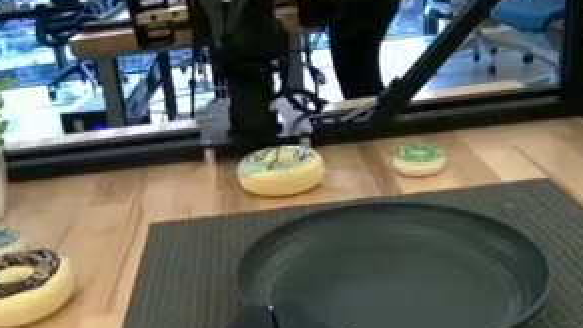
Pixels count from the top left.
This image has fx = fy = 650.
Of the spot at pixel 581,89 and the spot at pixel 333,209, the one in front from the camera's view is the spot at pixel 333,209.
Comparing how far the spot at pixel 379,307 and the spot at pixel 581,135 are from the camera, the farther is the spot at pixel 581,135.
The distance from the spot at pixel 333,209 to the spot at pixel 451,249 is 92 mm.
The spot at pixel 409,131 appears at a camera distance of 762 mm.
